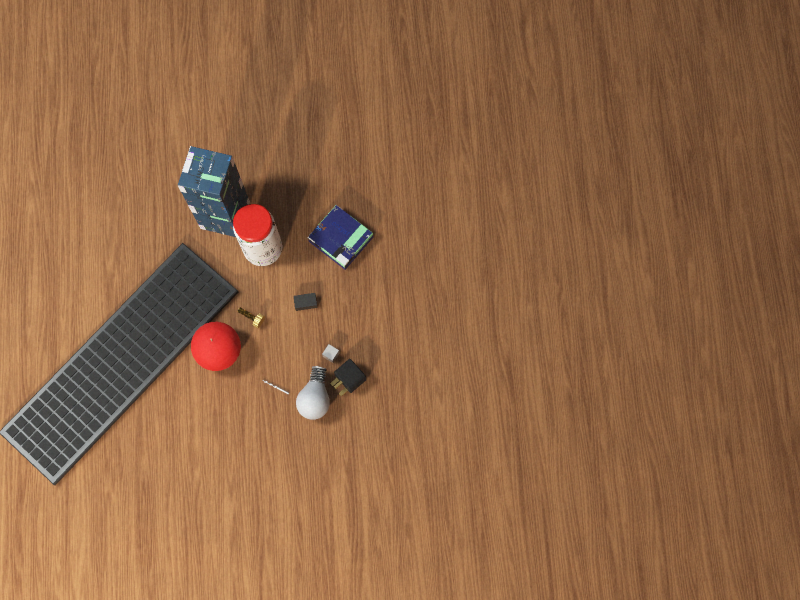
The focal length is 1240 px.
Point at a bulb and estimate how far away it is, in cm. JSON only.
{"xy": [314, 396], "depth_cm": 198.6}
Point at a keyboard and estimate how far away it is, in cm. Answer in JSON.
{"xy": [117, 364], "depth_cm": 204.5}
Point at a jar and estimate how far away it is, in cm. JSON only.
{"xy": [257, 234], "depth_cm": 197.7}
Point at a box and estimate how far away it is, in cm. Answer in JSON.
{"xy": [212, 189], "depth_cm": 192.3}
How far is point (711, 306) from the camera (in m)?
2.069
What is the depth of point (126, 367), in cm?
204.6
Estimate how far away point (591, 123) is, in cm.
216.5
